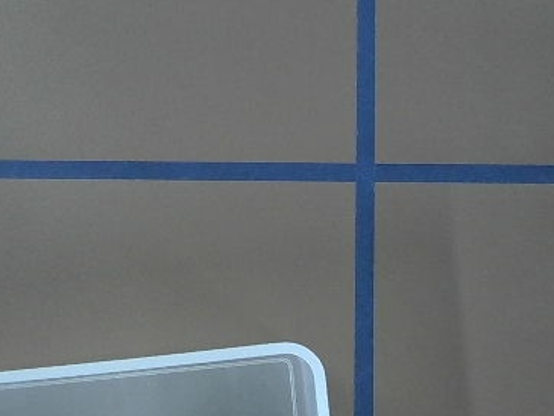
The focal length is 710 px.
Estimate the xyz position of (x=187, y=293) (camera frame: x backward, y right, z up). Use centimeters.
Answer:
(-37.1, -4.7, -4.5)

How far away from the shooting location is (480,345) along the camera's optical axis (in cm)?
36.1

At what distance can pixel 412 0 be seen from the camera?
0.382 m

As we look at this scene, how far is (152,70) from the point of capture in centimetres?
38.4

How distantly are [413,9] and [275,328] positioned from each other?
0.608 feet

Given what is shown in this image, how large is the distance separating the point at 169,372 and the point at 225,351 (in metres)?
0.034

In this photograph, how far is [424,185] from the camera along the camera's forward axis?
14.62 inches

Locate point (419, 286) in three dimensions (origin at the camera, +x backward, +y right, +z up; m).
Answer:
(-0.366, 0.075, -0.041)

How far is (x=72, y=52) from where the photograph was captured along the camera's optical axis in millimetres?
387

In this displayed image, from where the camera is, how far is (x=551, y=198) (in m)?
0.368

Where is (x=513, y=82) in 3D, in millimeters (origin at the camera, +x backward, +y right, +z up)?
(-375, 126, 66)

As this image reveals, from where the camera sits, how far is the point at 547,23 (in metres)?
0.378

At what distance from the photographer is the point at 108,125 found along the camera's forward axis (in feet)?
1.252

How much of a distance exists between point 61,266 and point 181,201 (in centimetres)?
7.2

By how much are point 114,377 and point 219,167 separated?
0.402ft

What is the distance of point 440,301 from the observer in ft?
1.197

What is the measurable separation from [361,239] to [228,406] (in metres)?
0.111

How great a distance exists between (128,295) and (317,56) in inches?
6.37
